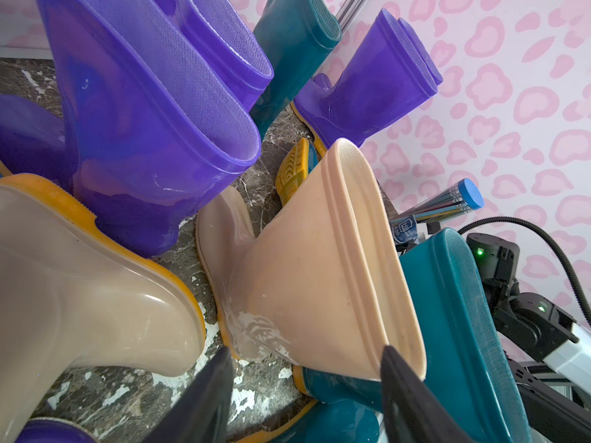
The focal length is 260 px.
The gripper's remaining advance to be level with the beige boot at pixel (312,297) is 86 millimetres.
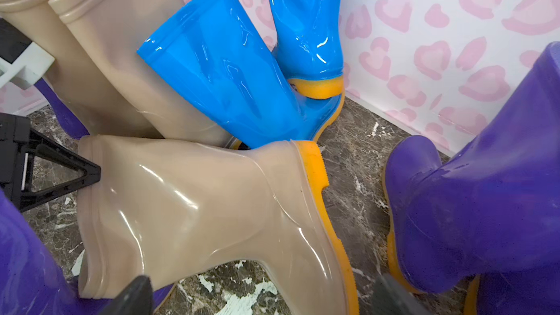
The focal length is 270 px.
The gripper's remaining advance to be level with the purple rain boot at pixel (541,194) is 80 millimetres.
